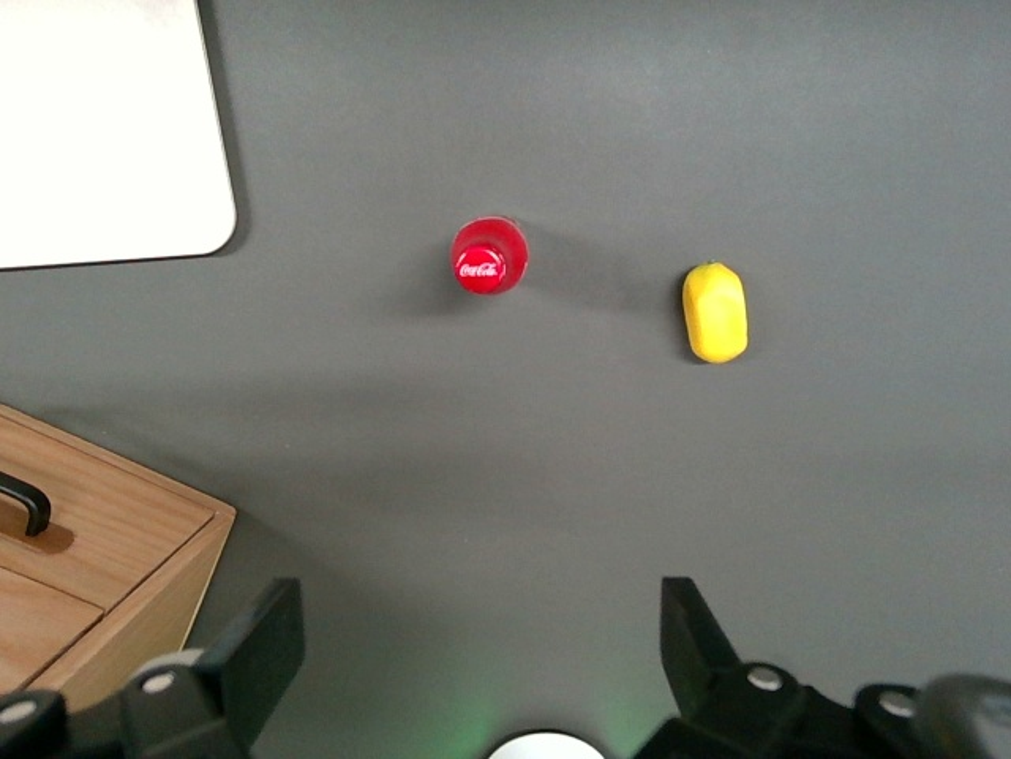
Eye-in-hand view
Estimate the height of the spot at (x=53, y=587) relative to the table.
approximately 17 cm
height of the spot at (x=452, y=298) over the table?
approximately 0 cm
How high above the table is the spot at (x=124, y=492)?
approximately 5 cm
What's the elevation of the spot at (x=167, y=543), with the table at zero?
approximately 8 cm
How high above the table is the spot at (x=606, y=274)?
approximately 0 cm
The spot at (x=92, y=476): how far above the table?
approximately 4 cm
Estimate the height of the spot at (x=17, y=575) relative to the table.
approximately 17 cm
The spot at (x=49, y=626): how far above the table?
approximately 19 cm
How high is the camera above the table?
approximately 52 cm
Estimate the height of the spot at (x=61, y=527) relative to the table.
approximately 11 cm
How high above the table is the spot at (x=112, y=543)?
approximately 11 cm
